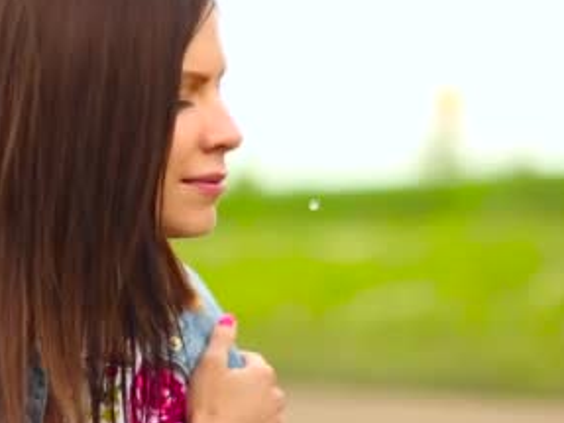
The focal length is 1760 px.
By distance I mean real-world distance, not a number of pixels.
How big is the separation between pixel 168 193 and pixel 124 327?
14 centimetres

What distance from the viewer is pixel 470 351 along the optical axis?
34.4 ft

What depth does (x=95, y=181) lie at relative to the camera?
5.73ft

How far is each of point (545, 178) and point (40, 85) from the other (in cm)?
1410

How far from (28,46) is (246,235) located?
14.5 m

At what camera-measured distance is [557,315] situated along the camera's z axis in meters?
11.3

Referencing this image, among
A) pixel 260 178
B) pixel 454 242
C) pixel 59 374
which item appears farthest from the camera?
pixel 260 178

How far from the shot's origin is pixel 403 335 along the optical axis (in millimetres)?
11422

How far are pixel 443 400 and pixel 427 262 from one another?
4.58 m

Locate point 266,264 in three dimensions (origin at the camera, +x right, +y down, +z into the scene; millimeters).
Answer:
(-129, 437, 14520)

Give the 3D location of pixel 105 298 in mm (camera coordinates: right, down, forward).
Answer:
(-177, 86, 1763)

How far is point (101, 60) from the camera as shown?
1.73m

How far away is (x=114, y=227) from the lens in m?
1.76

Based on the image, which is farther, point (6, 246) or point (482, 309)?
point (482, 309)

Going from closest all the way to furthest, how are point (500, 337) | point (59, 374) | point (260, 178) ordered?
point (59, 374)
point (500, 337)
point (260, 178)

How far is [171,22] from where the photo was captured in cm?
176

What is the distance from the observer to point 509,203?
15.8m

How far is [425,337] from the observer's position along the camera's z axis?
1122cm

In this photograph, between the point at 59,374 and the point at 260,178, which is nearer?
the point at 59,374

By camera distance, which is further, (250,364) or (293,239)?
(293,239)

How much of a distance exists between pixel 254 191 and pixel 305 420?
334 inches

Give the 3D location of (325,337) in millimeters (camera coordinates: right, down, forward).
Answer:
(282, 821, 11512)

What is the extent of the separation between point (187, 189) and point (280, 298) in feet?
37.8
